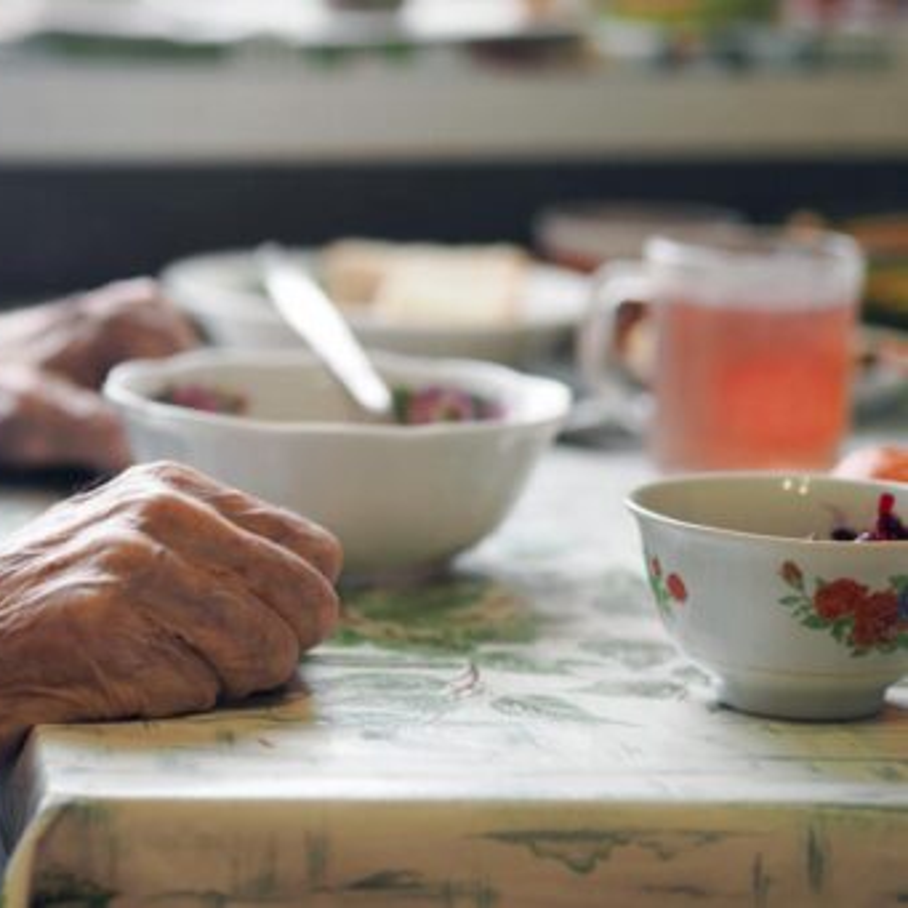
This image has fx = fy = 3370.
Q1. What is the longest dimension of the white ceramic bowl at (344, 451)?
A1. 0.15 meters

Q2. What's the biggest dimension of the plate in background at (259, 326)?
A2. 0.18 meters

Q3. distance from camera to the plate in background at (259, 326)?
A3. 1.45 meters

